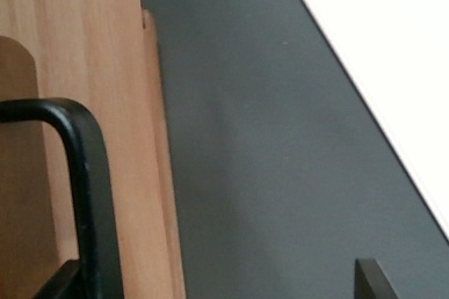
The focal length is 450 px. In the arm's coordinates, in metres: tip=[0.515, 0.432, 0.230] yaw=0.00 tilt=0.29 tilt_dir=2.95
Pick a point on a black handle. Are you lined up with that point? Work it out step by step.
Black handle: pixel (91, 219)
Where the gripper would land: (316, 152)
Error right in the image ≈ -0.029 m
Error up in the image ≈ 0.024 m, after correcting for the viewing angle (in raw pixels, the point is below the landing spot)
Image right, in the arm's axes = (cos(yaw), sin(yaw)) = (cos(0.00), sin(0.00)) = (1.000, 0.000)
Image up, in the arm's axes = (-sin(yaw), cos(yaw)) = (0.000, 1.000)
Move = error right × image right + error up × image up = -0.029 × (1.000, 0.000) + 0.024 × (0.000, 1.000) = (-0.029, 0.024) m
New position = tip + move = (0.515, 0.432) + (-0.029, 0.024) = (0.486, 0.456) m
Length of the move = √((-0.029)² + 0.024²) = 0.038 m
Lined up (within 0.02 m)? 0.038 ≥ 0.02, so no
